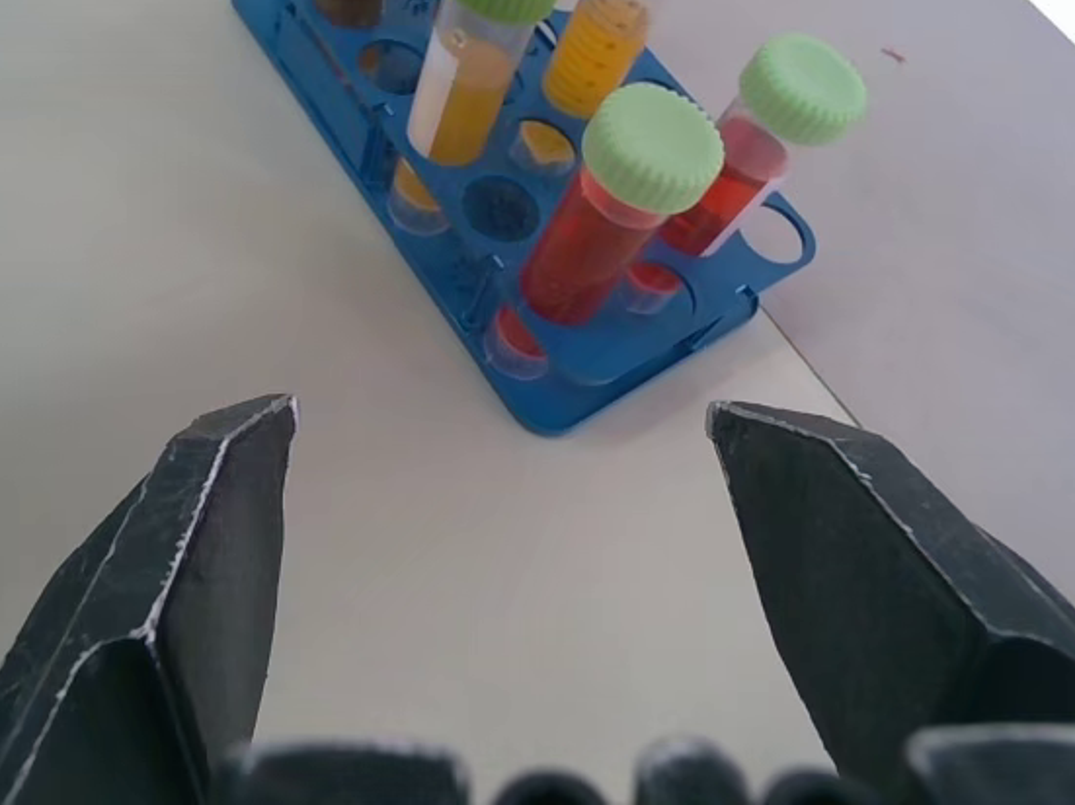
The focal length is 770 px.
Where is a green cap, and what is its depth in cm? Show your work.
Pixel: (800, 88)
Endpoints: (760, 48), (843, 131)
Apparent size = √((843 − 760)² + (131 − 48)²) = 117 px
Actual size ≈ 3.4 cm
Depth = focal length × actual size ÷ apparent size = 770 × 3.4 ÷ 117 = 22.4 cm
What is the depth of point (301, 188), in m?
0.309
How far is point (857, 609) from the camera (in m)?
0.071
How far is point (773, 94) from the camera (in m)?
0.218
